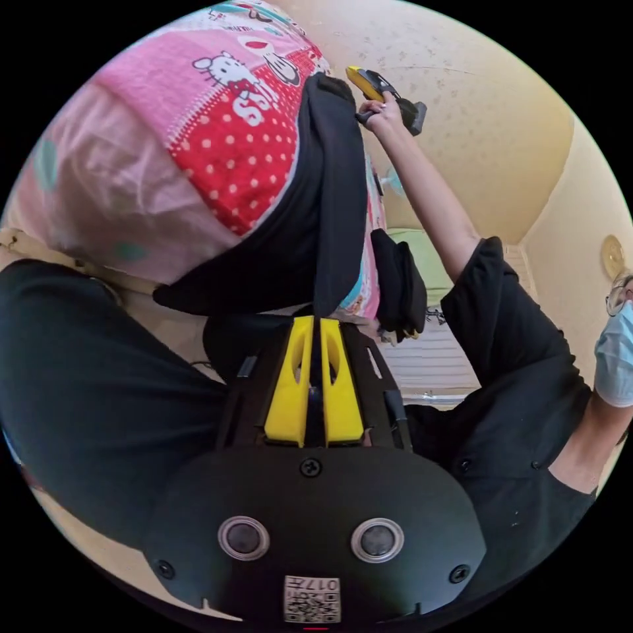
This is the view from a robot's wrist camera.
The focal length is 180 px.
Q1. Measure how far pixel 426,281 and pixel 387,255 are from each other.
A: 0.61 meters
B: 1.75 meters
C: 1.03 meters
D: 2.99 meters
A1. B

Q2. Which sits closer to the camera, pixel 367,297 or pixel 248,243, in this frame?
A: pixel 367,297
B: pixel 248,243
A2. B

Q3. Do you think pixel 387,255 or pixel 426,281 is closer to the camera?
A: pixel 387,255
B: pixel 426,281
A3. A

